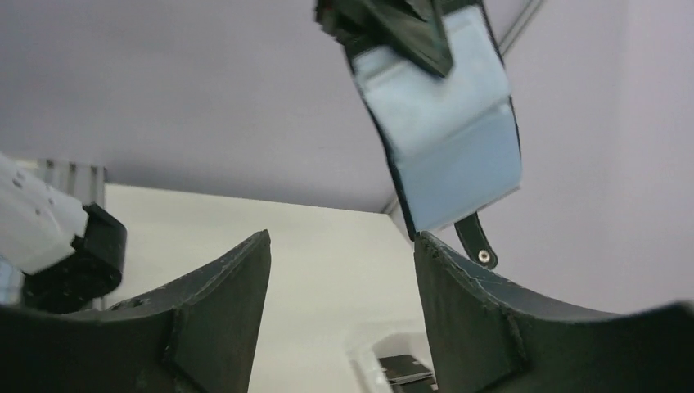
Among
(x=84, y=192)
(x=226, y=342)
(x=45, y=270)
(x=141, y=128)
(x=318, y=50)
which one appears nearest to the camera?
(x=226, y=342)

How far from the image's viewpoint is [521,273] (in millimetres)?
761

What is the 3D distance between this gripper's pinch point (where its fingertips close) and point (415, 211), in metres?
0.118

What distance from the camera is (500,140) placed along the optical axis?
249 millimetres

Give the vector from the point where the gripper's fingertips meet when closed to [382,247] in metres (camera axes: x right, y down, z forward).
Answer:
(0.094, 0.107, 0.730)

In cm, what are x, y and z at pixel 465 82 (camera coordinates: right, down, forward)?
(7.9, -7.6, 23.2)

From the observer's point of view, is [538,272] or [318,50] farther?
[538,272]

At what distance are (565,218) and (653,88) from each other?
26.8 cm

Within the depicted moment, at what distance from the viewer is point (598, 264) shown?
0.657 meters

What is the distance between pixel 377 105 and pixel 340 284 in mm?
524

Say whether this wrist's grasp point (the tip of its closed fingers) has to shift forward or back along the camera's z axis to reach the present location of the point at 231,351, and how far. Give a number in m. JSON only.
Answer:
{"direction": "back", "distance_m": 0.052}

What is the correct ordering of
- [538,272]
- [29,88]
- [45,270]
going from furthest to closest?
1. [538,272]
2. [29,88]
3. [45,270]

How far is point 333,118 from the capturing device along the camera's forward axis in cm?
77.9

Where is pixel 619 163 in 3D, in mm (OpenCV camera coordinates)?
(505, -63, 644)

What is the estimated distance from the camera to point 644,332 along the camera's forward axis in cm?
3.9

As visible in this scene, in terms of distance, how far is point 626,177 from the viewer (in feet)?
2.085

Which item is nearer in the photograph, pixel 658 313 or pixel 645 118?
pixel 658 313

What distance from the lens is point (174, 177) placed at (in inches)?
27.58

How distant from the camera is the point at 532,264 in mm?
745

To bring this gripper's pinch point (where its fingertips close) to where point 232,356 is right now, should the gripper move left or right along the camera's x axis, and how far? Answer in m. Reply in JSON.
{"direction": "left", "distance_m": 0.030}

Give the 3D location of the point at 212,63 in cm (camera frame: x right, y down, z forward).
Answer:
(-22.5, -22.8, 59.7)

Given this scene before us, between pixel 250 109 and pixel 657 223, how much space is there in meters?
0.752

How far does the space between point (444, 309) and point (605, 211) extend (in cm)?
71.6

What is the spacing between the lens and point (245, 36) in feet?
1.943

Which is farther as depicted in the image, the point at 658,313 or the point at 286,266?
the point at 286,266

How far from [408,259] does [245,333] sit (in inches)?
31.99

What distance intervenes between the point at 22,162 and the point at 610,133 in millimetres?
1018
